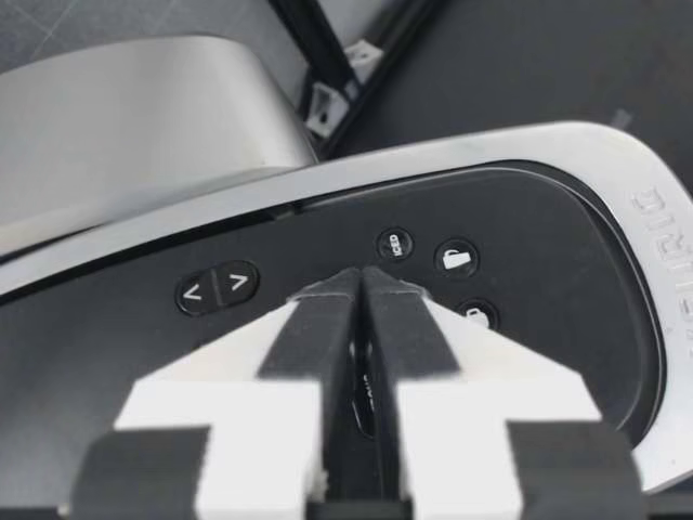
[request] Point (2, 212) to point (130, 147), how far, in inches? Digits only.
[reply] 1.4
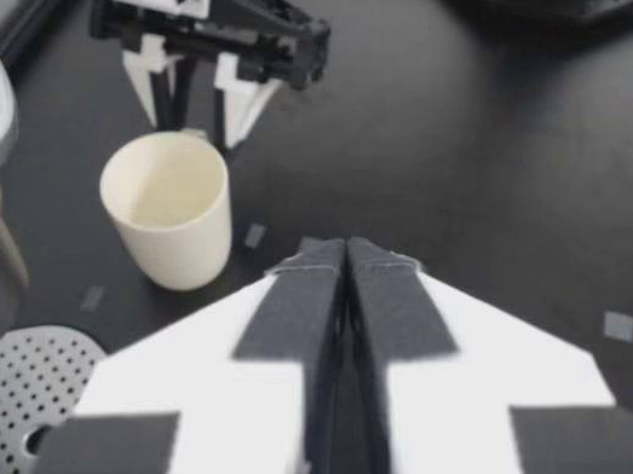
[request] Point (49, 399) to point (518, 285), how far, in inches? Digits only.
[reply] 11.7
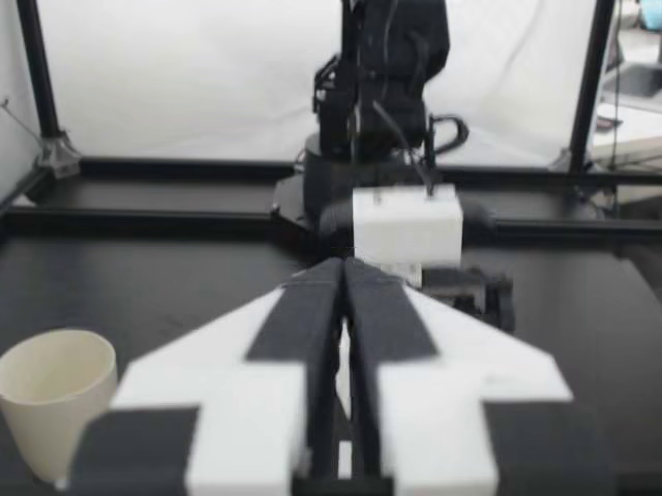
[request] Point (323, 204) to point (70, 54), how far, in inches? Digits only.
[reply] 15.4
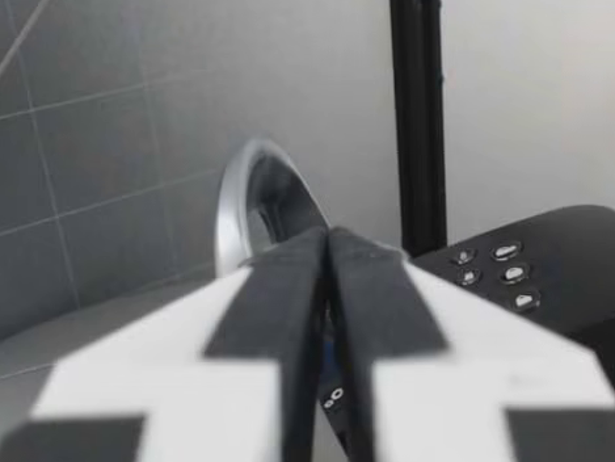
[request] Point (331, 125) to point (342, 172), how far, in inches? Digits only.
[reply] 1.1
